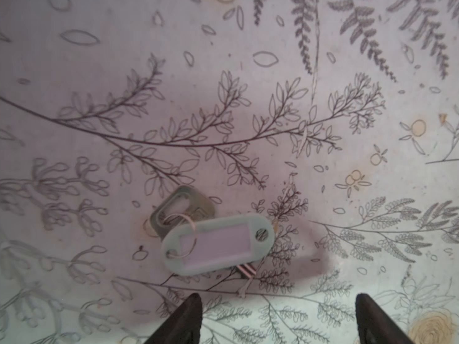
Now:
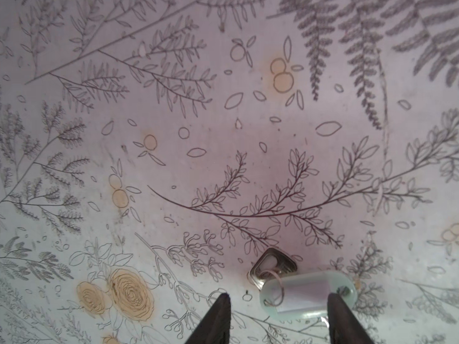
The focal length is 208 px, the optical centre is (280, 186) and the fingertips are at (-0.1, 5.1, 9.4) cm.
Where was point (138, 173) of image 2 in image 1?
out of view
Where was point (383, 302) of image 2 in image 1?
[296, 244]
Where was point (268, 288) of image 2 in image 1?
[175, 235]
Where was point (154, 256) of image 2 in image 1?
out of view
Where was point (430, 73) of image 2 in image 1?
[351, 37]
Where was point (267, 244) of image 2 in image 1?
[179, 182]
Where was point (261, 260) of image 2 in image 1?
[168, 202]
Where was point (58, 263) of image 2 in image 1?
out of view
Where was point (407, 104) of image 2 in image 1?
[333, 57]
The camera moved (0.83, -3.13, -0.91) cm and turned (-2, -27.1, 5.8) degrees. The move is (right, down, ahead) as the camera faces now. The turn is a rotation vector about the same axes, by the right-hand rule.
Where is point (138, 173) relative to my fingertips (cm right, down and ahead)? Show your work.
In image 1: out of view, so can't triangulate
Depth: about 12.0 cm
Right of the camera = (x - centre x) * depth / focal length = (138 - 280) * 12.0 / 208 = -8.2 cm
Down from the camera = (y - centre y) * depth / focal length = (173 - 186) * 12.0 / 208 = -0.8 cm
Offset = (right, down, depth) - fingertips = (-8.2, -0.8, 12.0) - (-0.1, 5.1, 9.4) = (-8.1, -5.9, 2.6) cm
Between the fingers? no
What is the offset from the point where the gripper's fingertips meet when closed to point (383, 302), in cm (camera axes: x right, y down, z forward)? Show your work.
In image 1: (296, 244)
Lens distortion: small
With the camera's turn undone = (296, 244) rotated by (2, 27.1, -5.8) degrees = (414, 238)
Disparity in y = 238 - 302 = -64 px
Pixels from centre = 238 - 186 = 52 px
Depth = (focal length * move down - pixels from centre * move ahead) / disparity = (208 * (-3.13) - 52 * (-0.91)) / (-64) = (-651.04 - (-47.32)) / (-64) = -603.72 / (-64) = 9.4 cm
Right of the camera: about 4.7 cm
Down from the camera: about 4.9 cm
Offset = (right, down, depth) - fingertips = (4.7, 4.9, 9.4) - (-0.1, 5.1, 9.4) = (4.8, -0.2, 0.0) cm
Between the fingers? maybe
